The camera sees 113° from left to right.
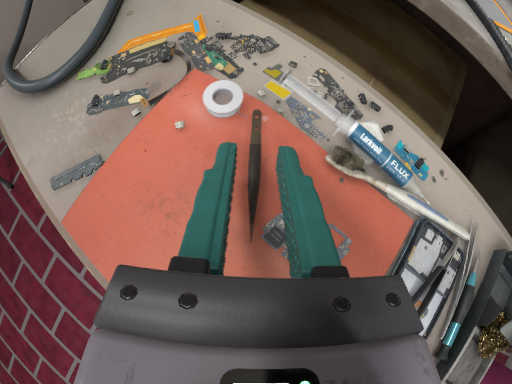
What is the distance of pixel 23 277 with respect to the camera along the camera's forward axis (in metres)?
0.78

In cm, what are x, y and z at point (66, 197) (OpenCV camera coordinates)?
(-17.9, 0.5, 20.1)

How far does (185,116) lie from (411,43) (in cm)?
51.8

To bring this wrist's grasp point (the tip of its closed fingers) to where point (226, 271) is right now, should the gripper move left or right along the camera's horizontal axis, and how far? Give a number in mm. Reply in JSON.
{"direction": "left", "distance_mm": 23}

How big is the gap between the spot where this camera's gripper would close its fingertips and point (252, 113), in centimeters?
7.4

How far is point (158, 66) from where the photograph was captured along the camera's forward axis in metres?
0.24

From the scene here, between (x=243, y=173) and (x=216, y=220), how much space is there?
0.12 metres

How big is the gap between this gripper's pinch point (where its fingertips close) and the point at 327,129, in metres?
0.10

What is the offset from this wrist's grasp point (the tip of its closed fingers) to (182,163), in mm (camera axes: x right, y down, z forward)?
(-62, -1, 45)

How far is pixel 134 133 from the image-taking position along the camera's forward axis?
21.6 cm

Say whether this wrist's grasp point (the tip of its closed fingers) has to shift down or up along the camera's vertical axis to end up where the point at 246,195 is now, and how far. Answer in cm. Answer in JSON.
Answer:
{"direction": "down", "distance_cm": 2.6}

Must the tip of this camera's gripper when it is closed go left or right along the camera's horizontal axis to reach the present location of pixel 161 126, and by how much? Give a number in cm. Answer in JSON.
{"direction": "left", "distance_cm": 8.6}

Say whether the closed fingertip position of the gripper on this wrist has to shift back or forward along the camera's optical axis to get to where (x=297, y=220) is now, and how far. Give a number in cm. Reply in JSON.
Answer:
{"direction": "back", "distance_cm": 6.6}

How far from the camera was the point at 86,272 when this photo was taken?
0.82 m

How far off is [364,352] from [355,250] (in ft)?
0.56

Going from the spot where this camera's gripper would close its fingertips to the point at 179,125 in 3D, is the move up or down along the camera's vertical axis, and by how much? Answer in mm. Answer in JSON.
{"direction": "up", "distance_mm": 35}

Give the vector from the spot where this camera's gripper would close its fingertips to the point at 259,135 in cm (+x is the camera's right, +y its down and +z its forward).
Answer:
(0.2, -2.5, 5.2)

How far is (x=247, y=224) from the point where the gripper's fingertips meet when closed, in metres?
0.06

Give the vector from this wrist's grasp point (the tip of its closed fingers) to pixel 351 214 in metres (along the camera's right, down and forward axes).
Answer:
(0.081, 0.042, 0.044)

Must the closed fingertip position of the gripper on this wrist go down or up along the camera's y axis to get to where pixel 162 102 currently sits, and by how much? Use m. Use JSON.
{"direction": "up", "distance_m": 0.061}
